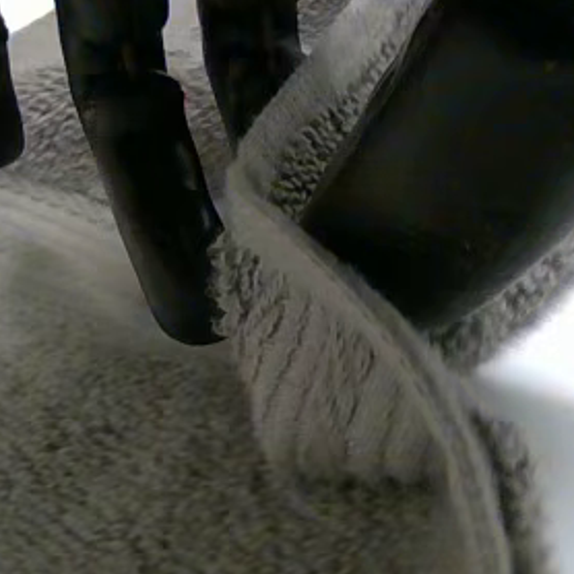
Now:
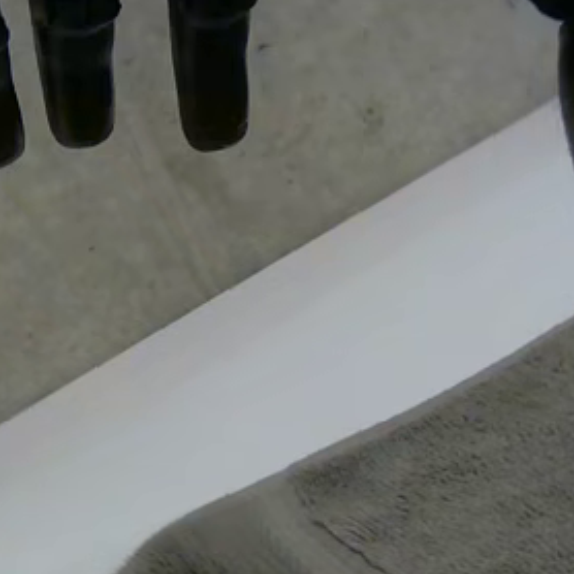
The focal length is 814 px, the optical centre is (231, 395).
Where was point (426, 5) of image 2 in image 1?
out of view
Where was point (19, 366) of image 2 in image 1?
out of view
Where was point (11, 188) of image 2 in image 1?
out of view
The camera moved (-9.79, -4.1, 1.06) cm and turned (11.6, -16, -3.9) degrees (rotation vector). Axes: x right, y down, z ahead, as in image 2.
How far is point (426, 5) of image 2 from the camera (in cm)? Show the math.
Same point in image 1: out of view, so can't triangulate
Depth by eye ≈ 75.2 cm
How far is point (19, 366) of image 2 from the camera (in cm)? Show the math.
Same point in image 1: out of view, so can't triangulate
Depth by eye ≈ 65.0 cm
